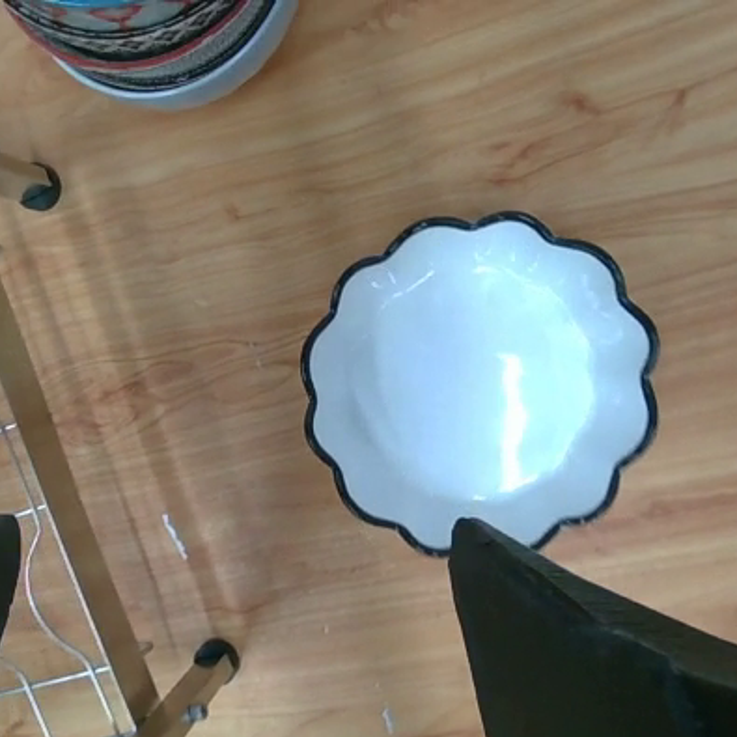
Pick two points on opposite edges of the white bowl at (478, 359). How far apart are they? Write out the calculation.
True span ~ 13.4 cm
Edges: (311, 396), (649, 369)
Apparent span = sqrt((649 - 311)**2 + (396 - 369)**2) = 339 px
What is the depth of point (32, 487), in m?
0.397
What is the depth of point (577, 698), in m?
0.091
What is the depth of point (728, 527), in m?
0.321
